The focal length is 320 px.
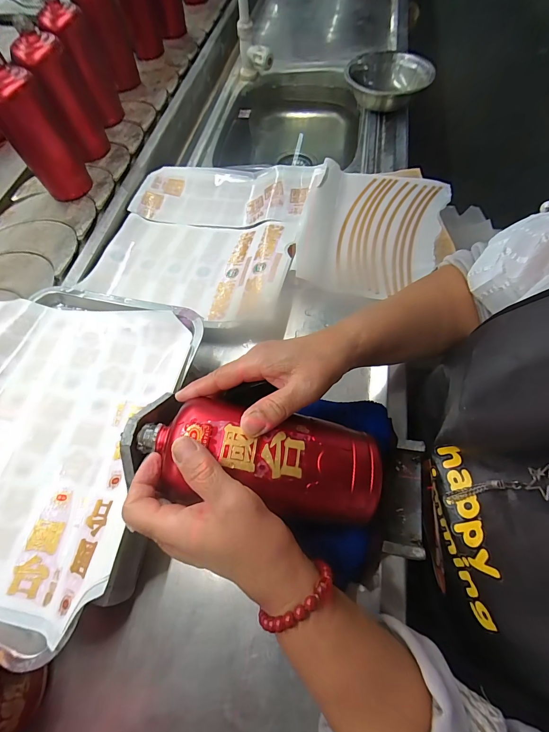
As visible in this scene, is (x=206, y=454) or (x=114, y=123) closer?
(x=206, y=454)

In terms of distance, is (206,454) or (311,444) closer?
(206,454)

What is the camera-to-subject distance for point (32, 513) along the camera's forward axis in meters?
0.316

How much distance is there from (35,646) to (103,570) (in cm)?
7.7

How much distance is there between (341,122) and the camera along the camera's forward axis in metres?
0.739

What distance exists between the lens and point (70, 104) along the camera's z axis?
565mm

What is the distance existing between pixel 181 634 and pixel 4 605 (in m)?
0.156

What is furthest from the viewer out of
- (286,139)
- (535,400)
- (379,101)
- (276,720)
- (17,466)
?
(286,139)

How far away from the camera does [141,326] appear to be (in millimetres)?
393

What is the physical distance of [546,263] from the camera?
0.241 m

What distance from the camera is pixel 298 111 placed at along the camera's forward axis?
0.789m

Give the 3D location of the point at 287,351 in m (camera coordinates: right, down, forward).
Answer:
(0.011, -0.012, 0.253)

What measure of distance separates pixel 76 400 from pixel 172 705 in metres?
0.302

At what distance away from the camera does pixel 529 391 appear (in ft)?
0.650

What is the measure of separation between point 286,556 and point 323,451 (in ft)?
0.243

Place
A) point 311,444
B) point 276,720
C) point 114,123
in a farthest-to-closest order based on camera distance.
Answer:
point 114,123 → point 276,720 → point 311,444

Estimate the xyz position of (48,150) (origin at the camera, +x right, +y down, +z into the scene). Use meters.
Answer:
(-0.373, -0.355, 0.531)

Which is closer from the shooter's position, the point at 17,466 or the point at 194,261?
the point at 17,466

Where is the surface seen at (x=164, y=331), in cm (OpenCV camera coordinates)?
(-13.2, -4.1, 38.6)

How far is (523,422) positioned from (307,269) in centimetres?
32.0

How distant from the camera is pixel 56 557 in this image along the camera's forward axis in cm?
29.4

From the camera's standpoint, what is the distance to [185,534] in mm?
199

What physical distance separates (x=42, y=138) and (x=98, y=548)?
0.616m
